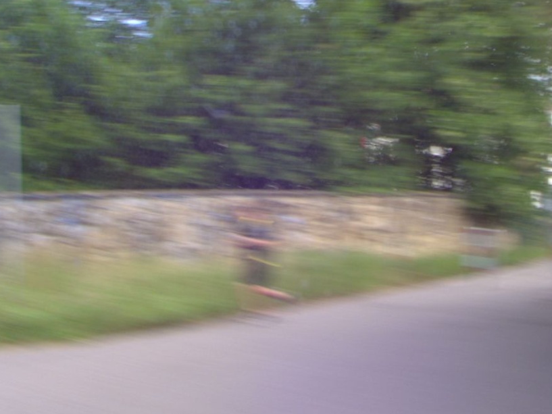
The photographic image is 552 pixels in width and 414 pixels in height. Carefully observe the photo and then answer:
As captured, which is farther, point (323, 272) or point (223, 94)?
point (223, 94)

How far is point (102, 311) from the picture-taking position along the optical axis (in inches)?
325

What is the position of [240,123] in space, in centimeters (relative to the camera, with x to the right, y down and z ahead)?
(-82, -185, 1549)

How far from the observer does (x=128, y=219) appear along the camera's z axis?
44.1 ft

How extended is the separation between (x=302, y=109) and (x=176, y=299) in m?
8.34

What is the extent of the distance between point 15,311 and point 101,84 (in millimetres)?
6789

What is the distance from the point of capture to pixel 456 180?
763 inches

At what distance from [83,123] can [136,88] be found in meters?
1.34

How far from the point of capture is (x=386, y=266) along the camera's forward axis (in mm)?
12270

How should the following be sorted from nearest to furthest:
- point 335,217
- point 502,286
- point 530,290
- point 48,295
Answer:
point 48,295 < point 530,290 < point 502,286 < point 335,217

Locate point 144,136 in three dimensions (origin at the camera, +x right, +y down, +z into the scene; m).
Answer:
(-2.81, -1.45, 14.28)

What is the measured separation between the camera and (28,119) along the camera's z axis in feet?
52.0

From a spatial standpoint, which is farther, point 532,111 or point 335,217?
point 532,111

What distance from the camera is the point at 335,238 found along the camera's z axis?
48.9ft

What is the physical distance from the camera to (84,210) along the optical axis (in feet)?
43.4

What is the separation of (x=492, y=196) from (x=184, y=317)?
10.5 metres

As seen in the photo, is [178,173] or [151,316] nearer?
[151,316]

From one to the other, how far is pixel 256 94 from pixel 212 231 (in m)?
3.33

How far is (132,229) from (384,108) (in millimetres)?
6856

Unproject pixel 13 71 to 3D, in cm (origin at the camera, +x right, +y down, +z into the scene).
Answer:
(-572, -284, 1460)

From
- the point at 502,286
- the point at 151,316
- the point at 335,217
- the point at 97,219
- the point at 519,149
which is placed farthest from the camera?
the point at 519,149

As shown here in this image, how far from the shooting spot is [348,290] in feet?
36.0

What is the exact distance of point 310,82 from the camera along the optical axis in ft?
53.0
